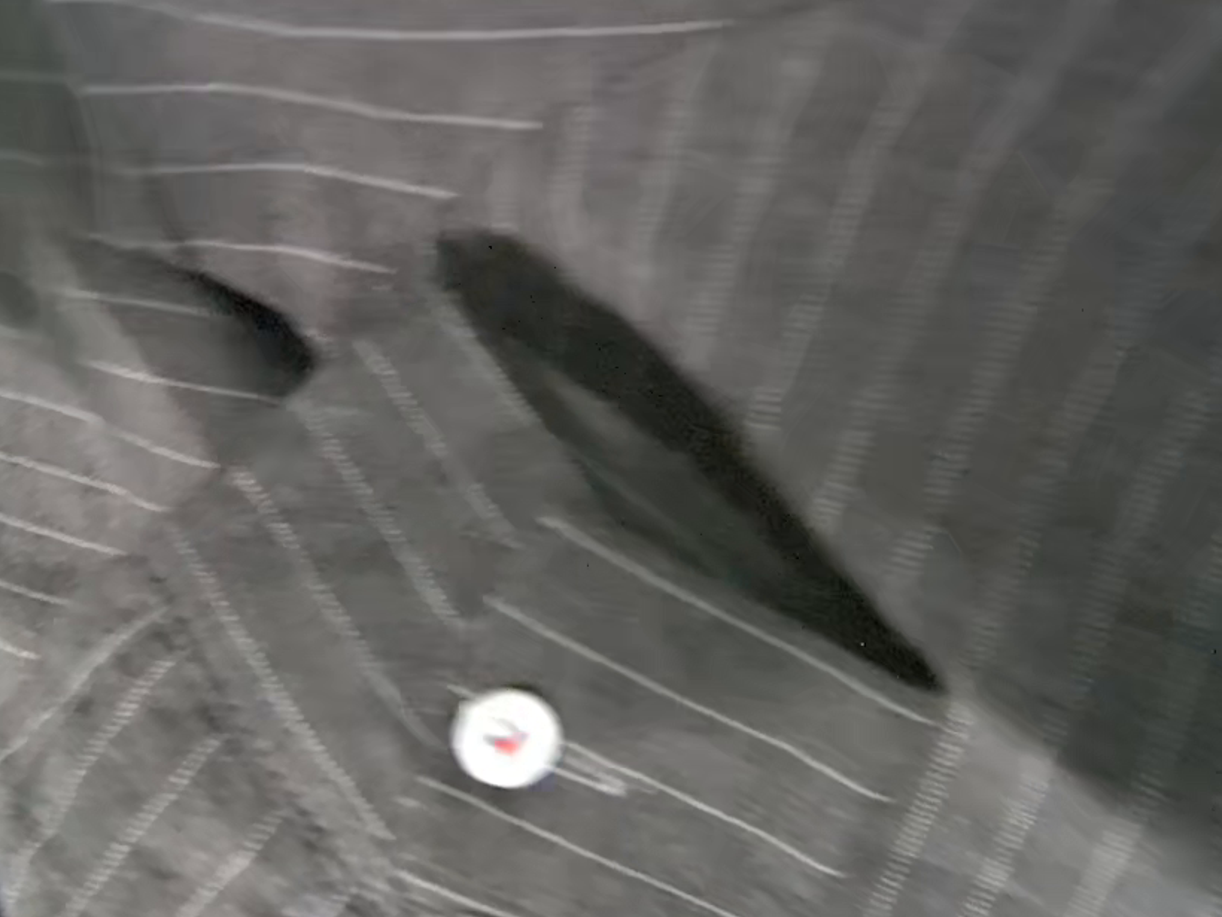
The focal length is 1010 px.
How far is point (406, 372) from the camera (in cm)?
14.3
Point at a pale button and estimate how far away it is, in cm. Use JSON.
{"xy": [502, 738], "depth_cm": 13.1}
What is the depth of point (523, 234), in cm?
15.0
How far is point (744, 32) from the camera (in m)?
0.14
